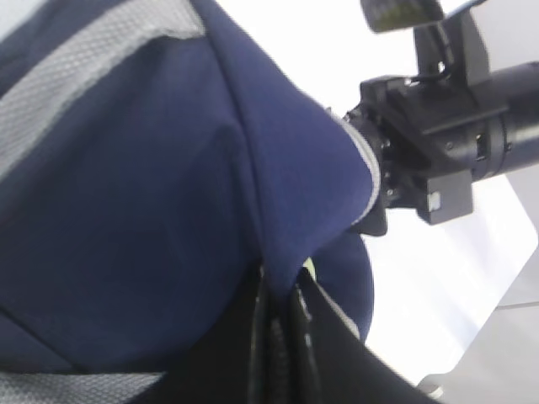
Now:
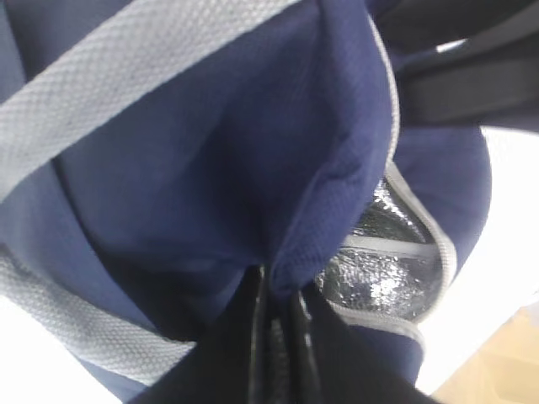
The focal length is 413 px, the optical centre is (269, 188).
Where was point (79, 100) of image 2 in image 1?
out of view
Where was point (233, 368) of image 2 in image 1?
on the gripper
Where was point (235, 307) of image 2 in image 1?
on the gripper
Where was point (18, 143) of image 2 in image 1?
out of view
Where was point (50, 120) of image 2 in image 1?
out of view
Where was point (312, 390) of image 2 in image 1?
on the gripper
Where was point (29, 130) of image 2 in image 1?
out of view
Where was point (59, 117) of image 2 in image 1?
out of view
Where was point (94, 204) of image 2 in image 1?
out of view
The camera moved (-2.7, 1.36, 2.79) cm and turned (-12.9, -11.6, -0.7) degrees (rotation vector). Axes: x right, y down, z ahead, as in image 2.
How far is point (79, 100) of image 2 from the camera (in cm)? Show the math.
In image 1: out of view, so can't triangulate
Depth by eye: about 10.1 cm
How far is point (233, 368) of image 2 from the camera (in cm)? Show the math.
In image 1: it moves with the camera, so can't triangulate
Depth by eye: about 7.0 cm
